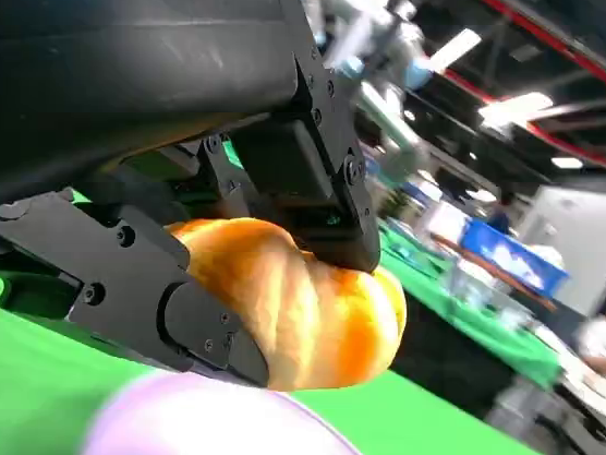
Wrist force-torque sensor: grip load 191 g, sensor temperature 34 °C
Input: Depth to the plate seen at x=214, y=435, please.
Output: 256 mm.
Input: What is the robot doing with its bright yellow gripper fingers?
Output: The gripper fingers are actually black, and they are holding a piece of bread.
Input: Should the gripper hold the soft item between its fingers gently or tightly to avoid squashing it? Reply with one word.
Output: Gently
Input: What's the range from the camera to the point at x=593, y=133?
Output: 5058 mm.
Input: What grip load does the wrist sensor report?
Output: 191 g
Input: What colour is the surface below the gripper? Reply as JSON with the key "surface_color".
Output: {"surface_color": "green"}
